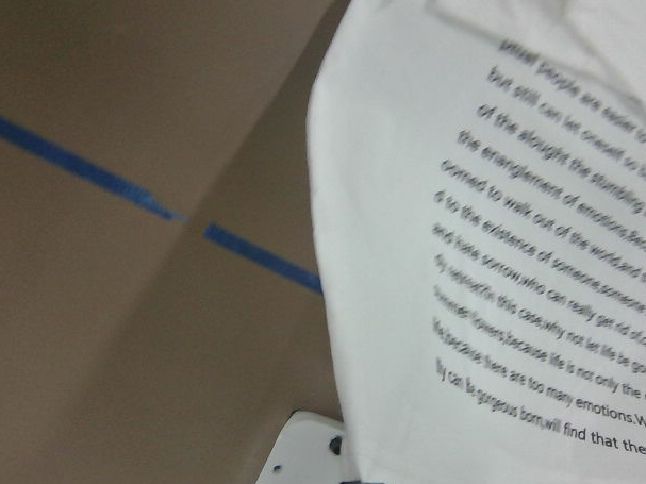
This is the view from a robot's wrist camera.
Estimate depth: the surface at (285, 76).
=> ~0.303 meters
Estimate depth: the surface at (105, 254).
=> ~0.295 meters
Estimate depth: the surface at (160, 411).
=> ~0.318 meters
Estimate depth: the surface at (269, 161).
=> ~0.309 meters
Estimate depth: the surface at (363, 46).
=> ~0.309 meters
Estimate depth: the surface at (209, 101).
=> ~0.295 meters
